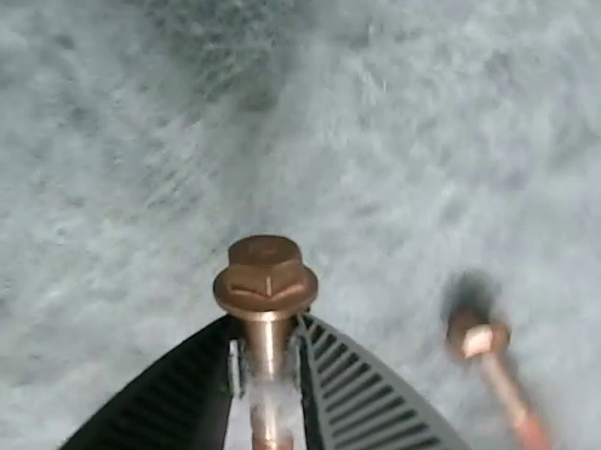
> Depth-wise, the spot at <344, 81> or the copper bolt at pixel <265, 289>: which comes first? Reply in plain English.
Closer: the copper bolt at pixel <265, 289>
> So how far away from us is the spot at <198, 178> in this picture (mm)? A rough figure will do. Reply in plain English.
It's about 163 millimeters away.
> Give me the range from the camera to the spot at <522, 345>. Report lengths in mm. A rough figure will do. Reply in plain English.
Maybe 191 millimeters.
